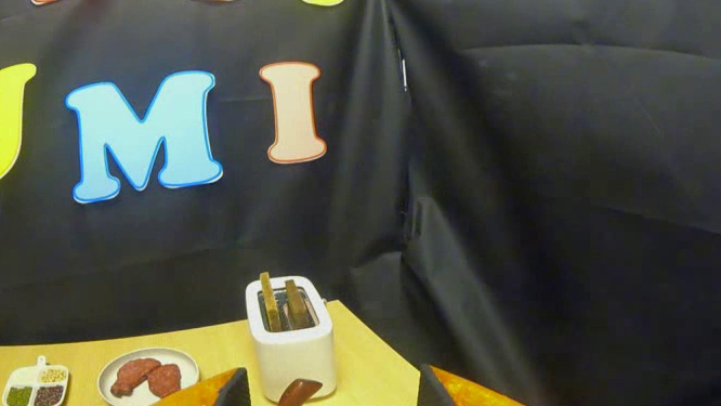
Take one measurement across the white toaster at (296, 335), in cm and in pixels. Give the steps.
True size: about 11.6 cm
Opposite edges: (253, 340), (332, 331)
Apparent size = sqrt((332 - 253)^2 + (340 - 331)^2) = 80 px
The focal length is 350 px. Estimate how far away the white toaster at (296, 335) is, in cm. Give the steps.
Distance = focal length * true size / apparent size = 350 * 11.6 / 80 = 50.8 cm
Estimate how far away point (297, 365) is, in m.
0.48
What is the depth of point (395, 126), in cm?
104.2
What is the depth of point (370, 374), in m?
0.58
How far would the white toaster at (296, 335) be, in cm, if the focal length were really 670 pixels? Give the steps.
Distance = focal length * true size / apparent size = 670 * 11.6 / 80 = 97.2 cm
